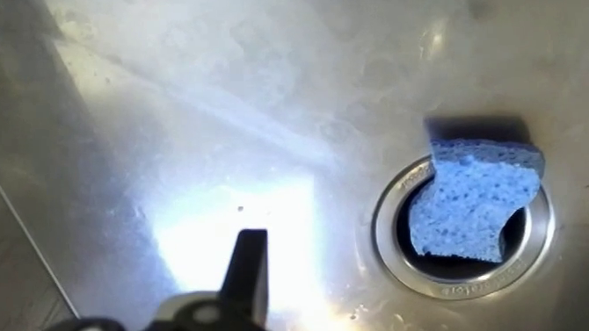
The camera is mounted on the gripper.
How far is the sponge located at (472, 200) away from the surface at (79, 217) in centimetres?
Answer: In the real scene, the sponge located at (472, 200) and the surface at (79, 217) are separated by 26.0cm, point to point.
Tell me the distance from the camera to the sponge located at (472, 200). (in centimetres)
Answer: From the lens, the sponge located at (472, 200) is about 40.8cm away.
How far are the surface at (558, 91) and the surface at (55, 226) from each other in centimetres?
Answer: The 3D distance between the surface at (558, 91) and the surface at (55, 226) comes to 33.6cm.
